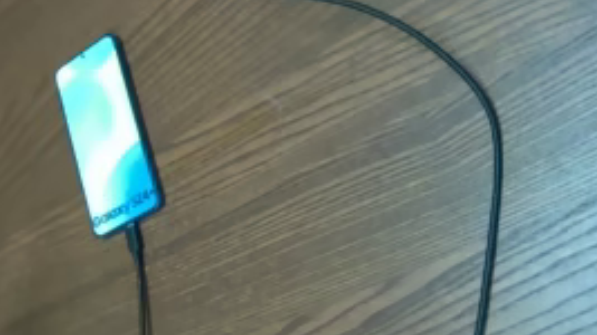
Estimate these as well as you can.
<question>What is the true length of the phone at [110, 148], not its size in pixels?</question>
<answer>15.6 centimeters.</answer>
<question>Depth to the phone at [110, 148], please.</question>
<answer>59.6 centimeters.</answer>
